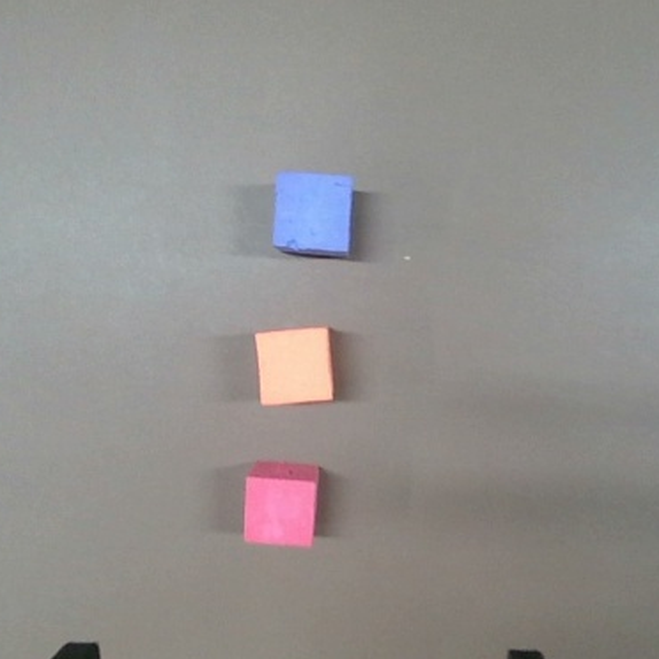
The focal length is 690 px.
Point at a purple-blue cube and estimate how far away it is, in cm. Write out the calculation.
Pixel: (312, 201)
Opposite edges: (311, 253), (315, 174)
Apparent span = √((315 − 311)² + (253 − 174)²) = 79 px
Real span ≈ 6.3 cm
Distance from the camera = focal length × real span / apparent span = 690 × 6.3 / 79 = 55.0 cm
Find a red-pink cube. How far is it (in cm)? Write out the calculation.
Pixel: (280, 500)
Opposite edges: (245, 500), (315, 507)
Apparent span = √((315 − 245)² + (507 − 500)²) = 70 px
Real span ≈ 6.1 cm
Distance from the camera = focal length × real span / apparent span = 690 × 6.1 / 70 = 60.1 cm
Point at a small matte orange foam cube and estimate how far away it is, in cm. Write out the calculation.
Pixel: (296, 369)
Opposite edges: (292, 330), (298, 403)
Apparent span = √((298 − 292)² + (403 − 330)²) = 73 px
Real span ≈ 5.9 cm
Distance from the camera = focal length × real span / apparent span = 690 × 5.9 / 73 = 55.8 cm
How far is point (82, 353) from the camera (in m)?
0.632
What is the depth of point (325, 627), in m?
0.679
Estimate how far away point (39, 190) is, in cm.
60.6
